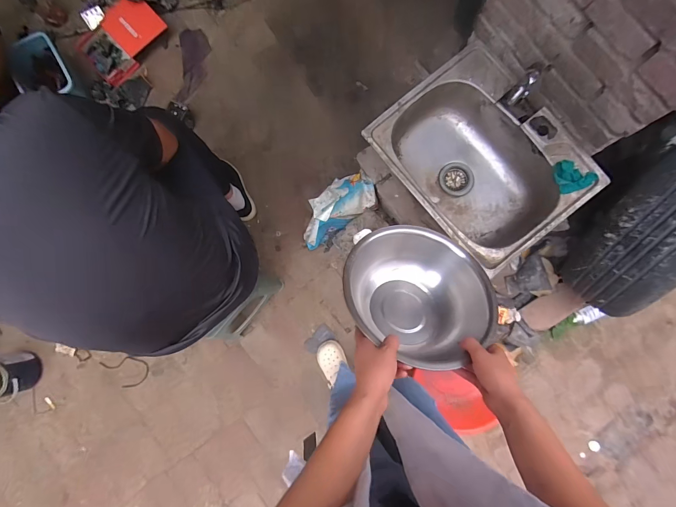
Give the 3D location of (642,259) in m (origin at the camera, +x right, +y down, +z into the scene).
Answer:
(0.749, 0.015, 0.812)

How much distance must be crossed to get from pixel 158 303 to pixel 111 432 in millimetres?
1002

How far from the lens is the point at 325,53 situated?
4.575ft

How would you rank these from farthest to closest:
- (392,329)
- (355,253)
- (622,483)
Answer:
(622,483) → (392,329) → (355,253)

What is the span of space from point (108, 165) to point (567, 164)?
103.4 cm

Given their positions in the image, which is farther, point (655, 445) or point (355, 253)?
point (655, 445)

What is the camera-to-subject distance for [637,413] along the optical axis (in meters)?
1.259

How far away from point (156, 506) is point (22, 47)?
1815 mm

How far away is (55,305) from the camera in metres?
0.602

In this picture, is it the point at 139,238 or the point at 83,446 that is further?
the point at 83,446

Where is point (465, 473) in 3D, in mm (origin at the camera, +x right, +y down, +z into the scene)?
(135, 233, 350)

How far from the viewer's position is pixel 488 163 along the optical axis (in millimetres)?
1025

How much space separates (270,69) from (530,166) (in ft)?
3.689

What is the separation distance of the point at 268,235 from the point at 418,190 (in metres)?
0.698

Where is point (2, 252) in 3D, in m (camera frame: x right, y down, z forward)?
(-0.528, -0.002, 0.519)

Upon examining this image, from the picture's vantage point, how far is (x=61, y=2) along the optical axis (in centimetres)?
139.4

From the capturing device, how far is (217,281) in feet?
2.614

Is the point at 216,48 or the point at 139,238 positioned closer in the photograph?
the point at 139,238

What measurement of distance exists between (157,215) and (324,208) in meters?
0.576

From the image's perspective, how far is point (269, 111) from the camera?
1.409 meters

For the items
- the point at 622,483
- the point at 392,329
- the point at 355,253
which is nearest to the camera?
the point at 355,253

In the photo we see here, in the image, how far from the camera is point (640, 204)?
0.804 metres

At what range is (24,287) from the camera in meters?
0.562
